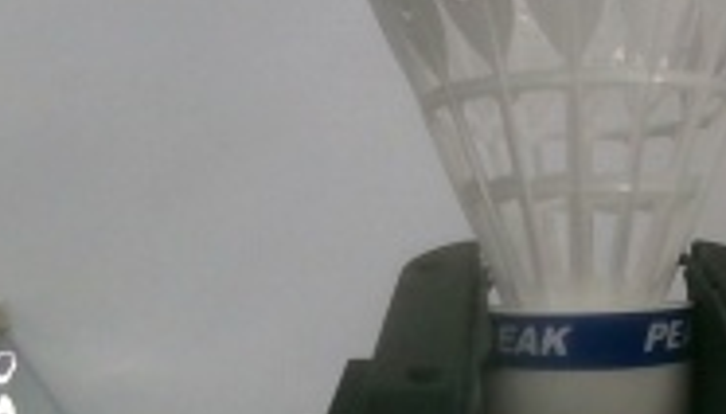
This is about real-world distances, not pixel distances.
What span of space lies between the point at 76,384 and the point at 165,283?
0.146 feet

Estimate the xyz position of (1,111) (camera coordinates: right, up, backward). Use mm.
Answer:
(-128, 34, -333)

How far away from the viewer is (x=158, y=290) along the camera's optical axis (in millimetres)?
313

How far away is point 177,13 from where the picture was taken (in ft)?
1.18

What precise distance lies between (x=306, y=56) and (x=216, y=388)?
0.459 ft

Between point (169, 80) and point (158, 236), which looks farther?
point (169, 80)

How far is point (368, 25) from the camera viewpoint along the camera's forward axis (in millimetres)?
369

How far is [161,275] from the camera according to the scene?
12.40 inches

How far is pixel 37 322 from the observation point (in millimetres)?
304

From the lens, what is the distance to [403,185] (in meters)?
0.34

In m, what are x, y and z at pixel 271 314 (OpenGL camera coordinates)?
(-0.032, -0.039, -0.313)

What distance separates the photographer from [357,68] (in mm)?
360

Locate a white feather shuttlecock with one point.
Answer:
[583, 87]

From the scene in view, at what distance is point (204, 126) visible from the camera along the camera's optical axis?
0.34 metres

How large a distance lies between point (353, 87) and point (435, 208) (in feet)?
0.20
